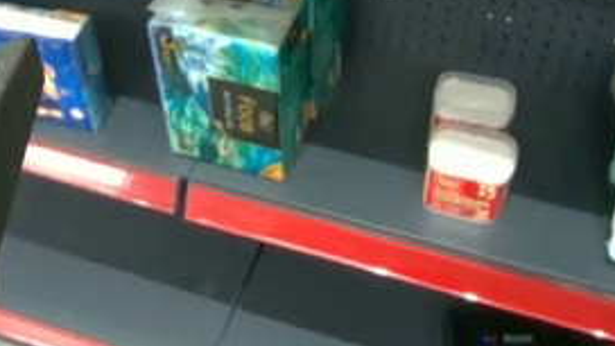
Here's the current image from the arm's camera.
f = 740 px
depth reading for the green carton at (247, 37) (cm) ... 65.3
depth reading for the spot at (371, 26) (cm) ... 87.5
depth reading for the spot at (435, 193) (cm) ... 74.5
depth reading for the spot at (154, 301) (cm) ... 104.9
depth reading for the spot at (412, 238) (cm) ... 73.7
